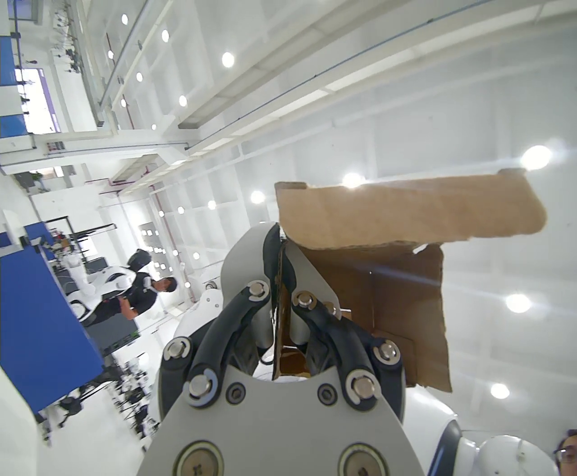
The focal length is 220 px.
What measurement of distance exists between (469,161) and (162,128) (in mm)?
7563

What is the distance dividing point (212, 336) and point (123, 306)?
2640mm

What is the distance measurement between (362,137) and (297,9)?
2506mm

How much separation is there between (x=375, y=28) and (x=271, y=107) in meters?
2.326

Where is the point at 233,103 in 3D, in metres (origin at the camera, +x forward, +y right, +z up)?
(5.626, -1.259, 3.743)

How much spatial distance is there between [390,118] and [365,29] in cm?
157.7

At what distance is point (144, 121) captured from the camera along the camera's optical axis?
6485mm

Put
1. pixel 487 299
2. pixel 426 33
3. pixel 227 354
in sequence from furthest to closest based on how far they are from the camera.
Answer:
pixel 487 299 → pixel 426 33 → pixel 227 354

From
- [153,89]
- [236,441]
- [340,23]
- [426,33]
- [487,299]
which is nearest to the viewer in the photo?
[236,441]

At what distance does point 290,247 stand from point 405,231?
58 mm

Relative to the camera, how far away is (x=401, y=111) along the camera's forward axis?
395.2 centimetres

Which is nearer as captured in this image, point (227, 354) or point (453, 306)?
point (227, 354)

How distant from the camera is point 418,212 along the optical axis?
0.077 meters

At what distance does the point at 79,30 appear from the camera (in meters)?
4.135

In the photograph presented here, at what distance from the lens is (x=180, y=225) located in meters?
8.682

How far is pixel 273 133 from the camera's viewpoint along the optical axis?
5584 mm

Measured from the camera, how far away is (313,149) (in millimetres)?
5057

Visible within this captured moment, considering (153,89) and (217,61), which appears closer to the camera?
(217,61)

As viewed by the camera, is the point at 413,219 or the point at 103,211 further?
the point at 103,211

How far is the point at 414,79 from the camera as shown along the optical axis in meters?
3.695

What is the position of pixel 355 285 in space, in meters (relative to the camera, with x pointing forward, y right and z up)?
(0.151, 0.053, -0.029)

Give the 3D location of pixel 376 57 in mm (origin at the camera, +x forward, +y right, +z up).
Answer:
(3453, 1609, 3161)

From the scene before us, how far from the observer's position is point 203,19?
429.0 cm
